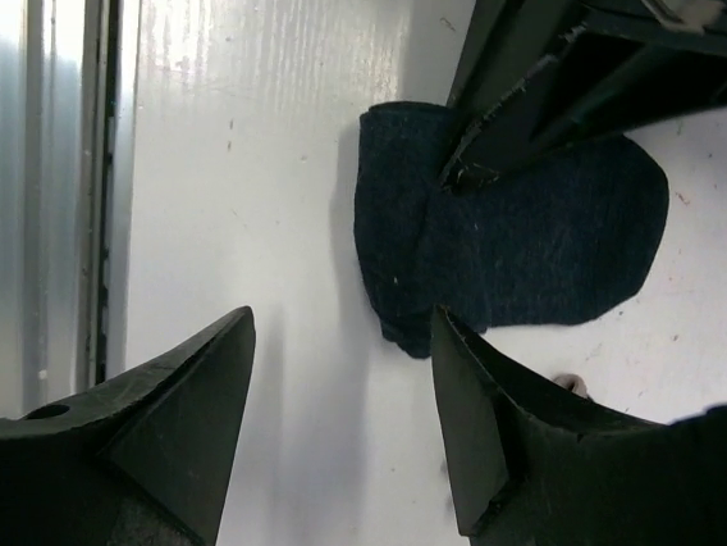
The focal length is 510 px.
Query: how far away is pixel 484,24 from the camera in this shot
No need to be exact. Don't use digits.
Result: one hundred forty-five millimetres
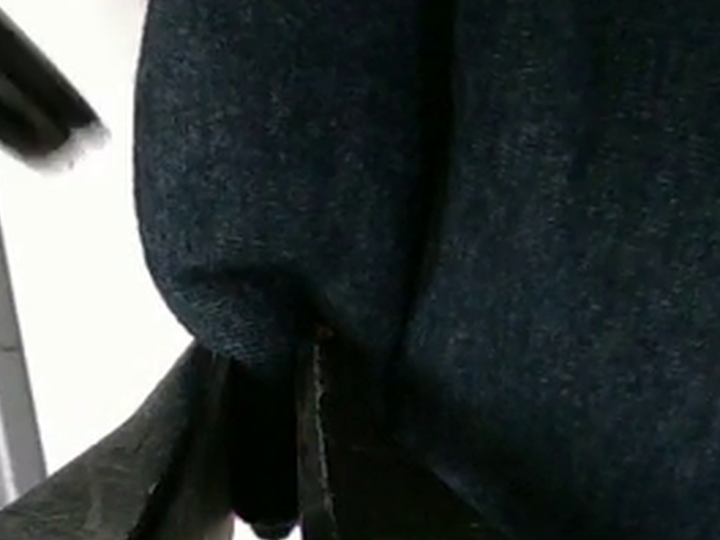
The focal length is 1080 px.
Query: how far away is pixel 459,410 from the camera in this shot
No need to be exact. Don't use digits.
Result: one hundred twenty-eight millimetres
